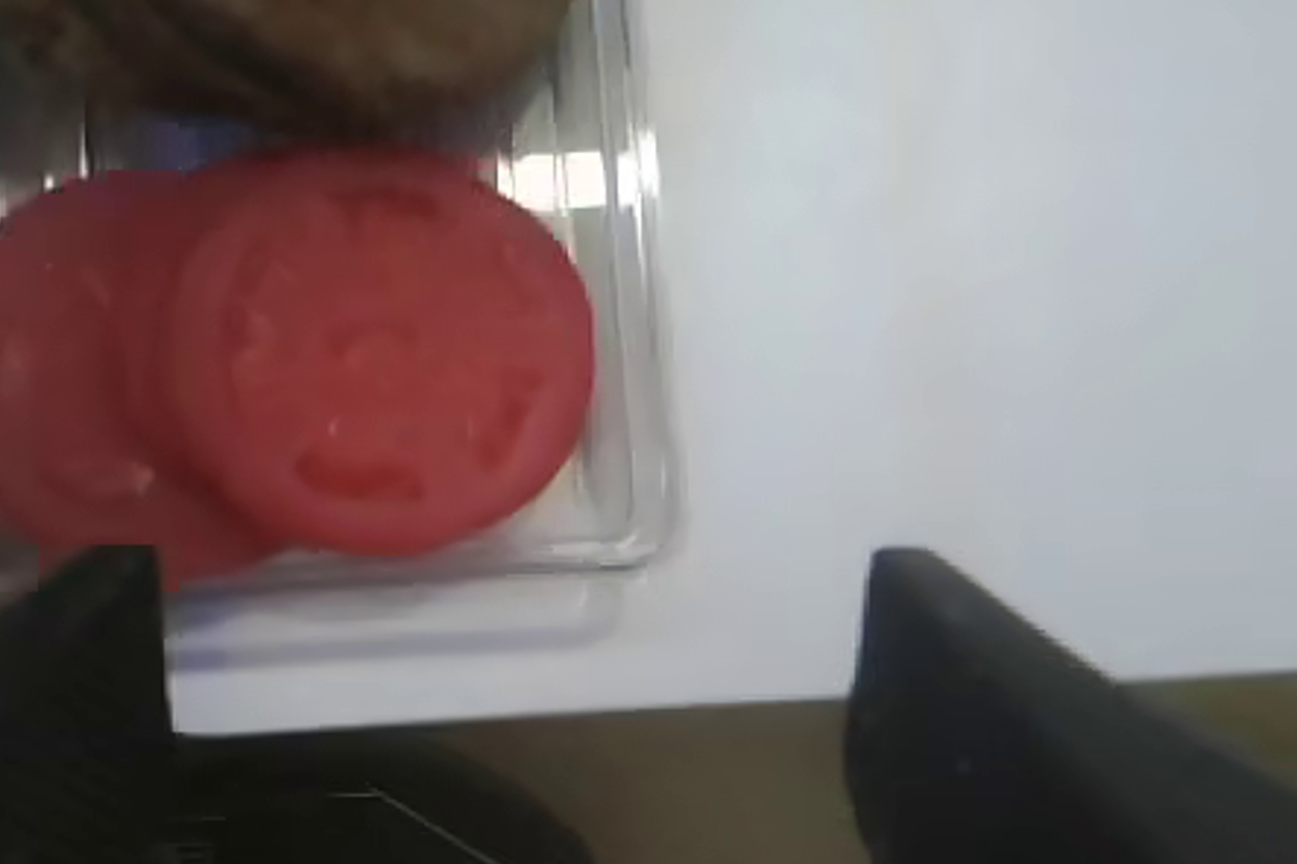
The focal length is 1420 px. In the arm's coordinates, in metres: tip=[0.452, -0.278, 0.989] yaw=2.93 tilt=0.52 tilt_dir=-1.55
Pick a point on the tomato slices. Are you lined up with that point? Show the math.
Tomato slices: pixel (276, 361)
Spot straight below the gripper: (612, 586)
Gap right in the image ~ -0.058 m
Gap up in the image ~ 0.042 m
Image right, in the arm's axes = (cos(yaw), sin(yaw)) = (cos(2.93), sin(2.93)) = (-0.978, 0.210)
Image up, in the arm's axes = (-sin(yaw), cos(yaw)) = (-0.210, -0.978)
Move = gap right * image right + gap up * image up = -0.058 * (-0.978, 0.210) + 0.042 * (-0.210, -0.978) = (0.048, -0.053) m
Target = tip + move = (0.452, -0.278) + (0.048, -0.053) = (0.500, -0.331) m
Length of the move = sqrt(0.048**2 + (-0.053)**2) = 0.072 m
Lined up (within 0.02 m)? 0.072 >= 0.02, so no
